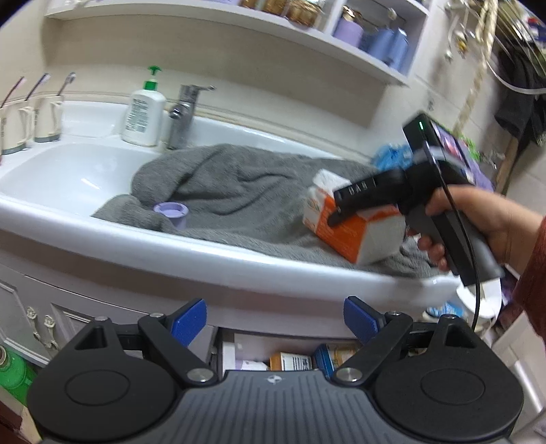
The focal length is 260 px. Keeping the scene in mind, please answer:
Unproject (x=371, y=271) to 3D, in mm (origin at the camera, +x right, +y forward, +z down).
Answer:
(115, 286, 37)

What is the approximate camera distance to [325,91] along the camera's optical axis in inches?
22.57

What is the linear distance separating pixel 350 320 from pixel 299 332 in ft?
0.739

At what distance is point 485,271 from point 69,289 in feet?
1.536

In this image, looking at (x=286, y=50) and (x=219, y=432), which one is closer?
(x=219, y=432)

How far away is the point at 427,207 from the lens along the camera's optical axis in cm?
23.3

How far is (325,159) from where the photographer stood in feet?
2.092

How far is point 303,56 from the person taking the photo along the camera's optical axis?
0.517 m

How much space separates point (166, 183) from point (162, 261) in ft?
1.060

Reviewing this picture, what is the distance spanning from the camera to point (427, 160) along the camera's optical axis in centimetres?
20.4

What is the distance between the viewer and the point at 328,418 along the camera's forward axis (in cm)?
4.5

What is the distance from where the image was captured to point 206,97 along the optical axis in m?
0.555

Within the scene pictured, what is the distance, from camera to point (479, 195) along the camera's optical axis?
0.593 ft

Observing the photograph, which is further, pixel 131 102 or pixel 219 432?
pixel 131 102

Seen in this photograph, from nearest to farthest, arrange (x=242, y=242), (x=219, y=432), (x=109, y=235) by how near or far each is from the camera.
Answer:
1. (x=219, y=432)
2. (x=109, y=235)
3. (x=242, y=242)

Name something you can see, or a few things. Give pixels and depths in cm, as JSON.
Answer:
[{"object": "open drawer", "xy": [228, 351], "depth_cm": 34.9}, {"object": "basin", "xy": [68, 170], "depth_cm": 40.8}, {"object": "grey towel", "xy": [239, 191], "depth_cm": 55.0}, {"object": "pack", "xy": [355, 235], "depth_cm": 31.5}, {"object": "soap bottle", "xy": [145, 109], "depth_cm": 46.6}]

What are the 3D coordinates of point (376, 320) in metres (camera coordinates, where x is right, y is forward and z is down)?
(0.043, 0.097, 0.034)

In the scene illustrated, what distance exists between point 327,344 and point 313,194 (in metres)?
0.260
